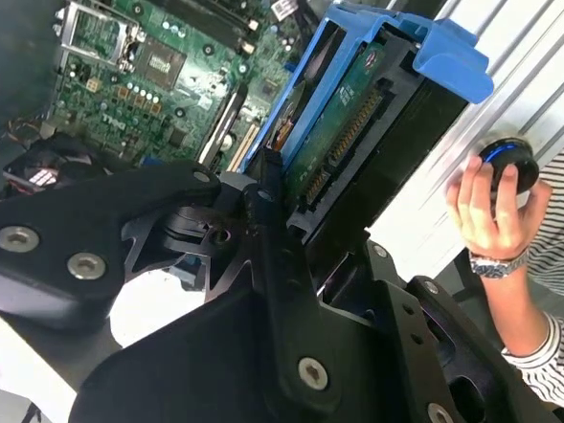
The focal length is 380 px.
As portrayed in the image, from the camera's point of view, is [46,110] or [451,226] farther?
[451,226]

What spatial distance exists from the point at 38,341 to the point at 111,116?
1.328 feet

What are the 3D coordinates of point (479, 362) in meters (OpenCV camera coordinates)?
(0.049, 0.038, 0.095)

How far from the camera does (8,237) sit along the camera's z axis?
64 mm

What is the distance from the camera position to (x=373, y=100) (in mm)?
103

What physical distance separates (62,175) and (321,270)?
11.72 inches

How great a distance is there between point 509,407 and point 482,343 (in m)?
0.019

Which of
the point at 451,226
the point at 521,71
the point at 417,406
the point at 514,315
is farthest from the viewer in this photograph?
the point at 514,315

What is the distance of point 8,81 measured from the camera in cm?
31.8

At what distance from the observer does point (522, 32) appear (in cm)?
38.6

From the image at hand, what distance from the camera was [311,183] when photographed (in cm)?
11.9

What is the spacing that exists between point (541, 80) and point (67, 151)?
0.496 metres

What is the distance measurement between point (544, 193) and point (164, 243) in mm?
462

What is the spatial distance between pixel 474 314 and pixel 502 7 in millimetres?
478

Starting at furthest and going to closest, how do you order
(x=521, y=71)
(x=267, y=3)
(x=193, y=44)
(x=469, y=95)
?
(x=521, y=71) > (x=193, y=44) > (x=267, y=3) > (x=469, y=95)

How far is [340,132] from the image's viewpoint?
11.3cm

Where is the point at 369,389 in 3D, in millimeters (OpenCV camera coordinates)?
(17, 35, 74)

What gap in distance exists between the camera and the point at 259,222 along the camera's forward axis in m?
0.101

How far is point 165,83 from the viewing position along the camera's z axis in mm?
395

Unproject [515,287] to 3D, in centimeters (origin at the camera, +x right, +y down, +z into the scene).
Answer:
(32.0, 10.4, 52.1)

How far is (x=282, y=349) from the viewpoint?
0.065 m

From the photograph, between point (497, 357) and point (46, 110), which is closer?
point (497, 357)

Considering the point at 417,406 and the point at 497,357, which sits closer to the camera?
the point at 417,406
